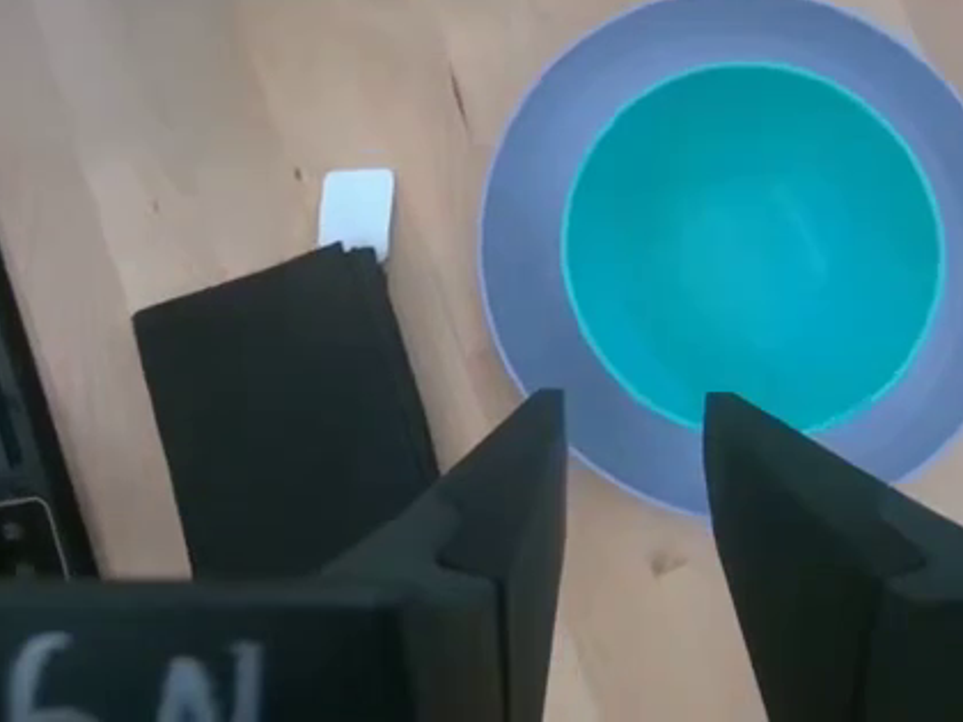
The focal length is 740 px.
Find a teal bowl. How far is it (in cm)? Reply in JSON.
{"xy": [753, 248], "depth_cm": 35.9}
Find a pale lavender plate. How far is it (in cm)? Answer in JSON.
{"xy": [698, 30], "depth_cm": 37.6}
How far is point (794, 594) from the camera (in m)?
0.076
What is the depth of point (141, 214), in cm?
36.7
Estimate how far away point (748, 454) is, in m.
0.087
